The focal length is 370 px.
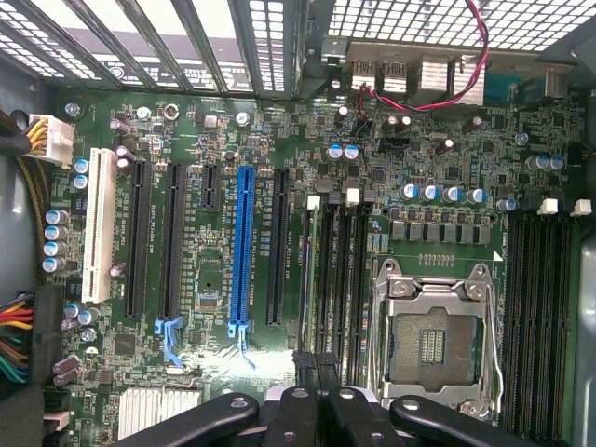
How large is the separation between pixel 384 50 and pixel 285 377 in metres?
0.193

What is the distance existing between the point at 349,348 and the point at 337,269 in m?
0.048

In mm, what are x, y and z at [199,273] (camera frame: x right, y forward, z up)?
(-58, 219, -27)

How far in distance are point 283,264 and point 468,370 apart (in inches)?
5.11

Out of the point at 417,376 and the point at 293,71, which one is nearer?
the point at 293,71

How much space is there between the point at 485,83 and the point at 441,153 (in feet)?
0.155

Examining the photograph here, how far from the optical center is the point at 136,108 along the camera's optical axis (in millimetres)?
219

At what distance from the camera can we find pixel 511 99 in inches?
8.85

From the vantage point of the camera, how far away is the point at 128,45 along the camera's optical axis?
0.542 feet

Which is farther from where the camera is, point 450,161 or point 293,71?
point 450,161

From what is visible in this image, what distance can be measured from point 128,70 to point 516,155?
23.3 centimetres

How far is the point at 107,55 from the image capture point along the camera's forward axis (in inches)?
7.00

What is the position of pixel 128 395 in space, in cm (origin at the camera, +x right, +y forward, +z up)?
(-9.8, 21.0, -9.7)

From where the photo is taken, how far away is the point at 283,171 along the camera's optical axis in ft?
0.691

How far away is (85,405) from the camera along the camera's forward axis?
0.216 meters

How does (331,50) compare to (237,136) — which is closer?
(331,50)

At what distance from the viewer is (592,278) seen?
22.3 cm

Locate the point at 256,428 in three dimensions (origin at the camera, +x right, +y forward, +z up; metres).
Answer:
(-0.010, 0.089, -0.049)

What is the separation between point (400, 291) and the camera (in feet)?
0.713

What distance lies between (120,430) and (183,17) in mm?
217

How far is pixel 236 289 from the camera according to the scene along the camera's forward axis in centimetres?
21.1
